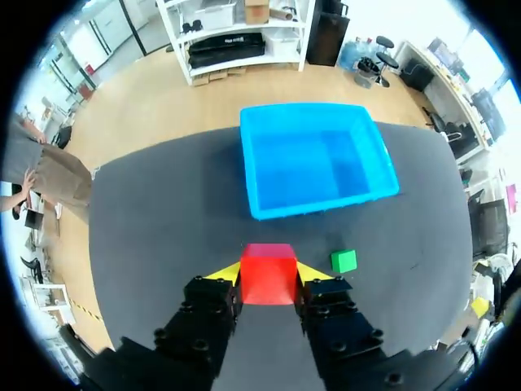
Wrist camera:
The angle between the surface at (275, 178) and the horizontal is 3°.
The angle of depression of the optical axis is 73°.
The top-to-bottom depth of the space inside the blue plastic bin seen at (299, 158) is 7 centimetres.
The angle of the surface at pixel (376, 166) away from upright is 1°.
